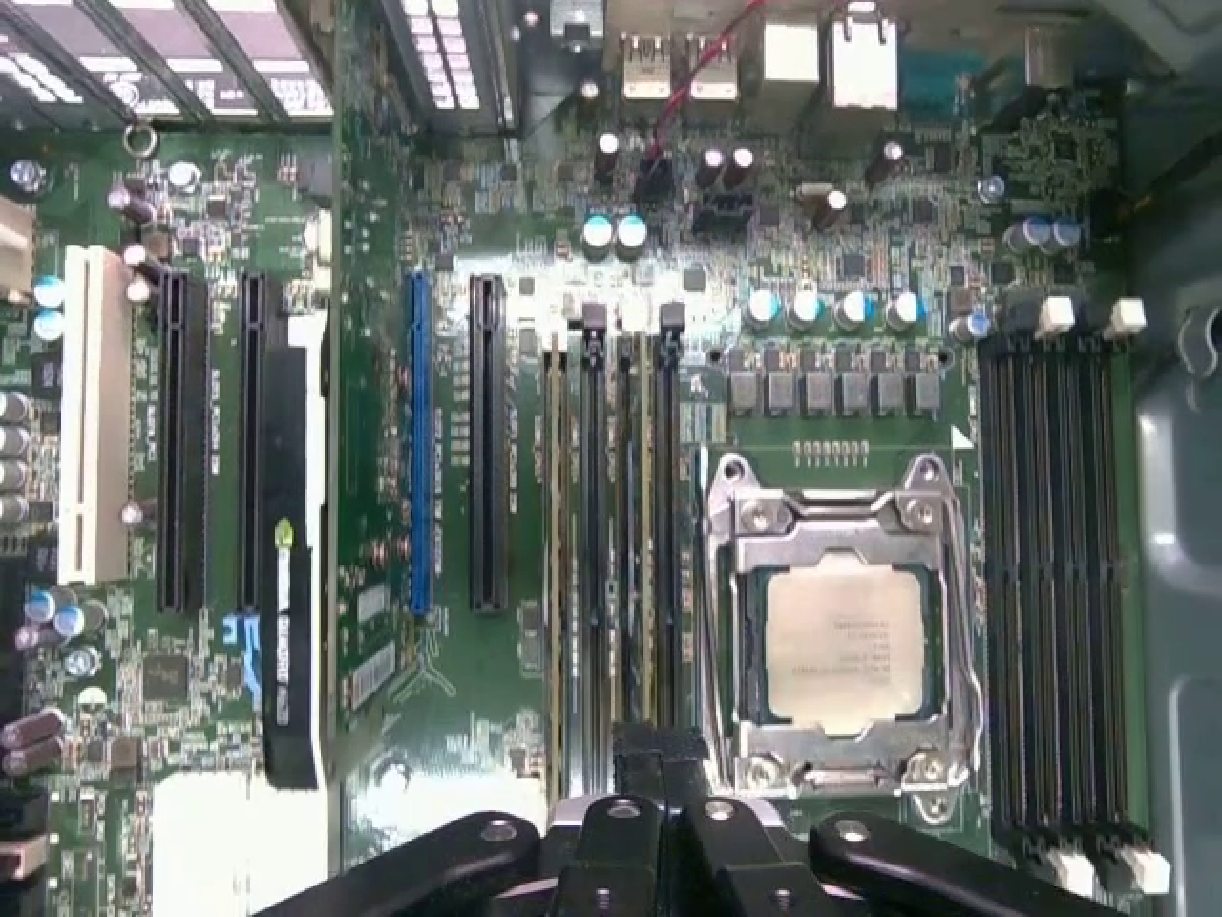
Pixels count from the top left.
Input: the silver processor at (841,640) how wide
Output: 44 mm
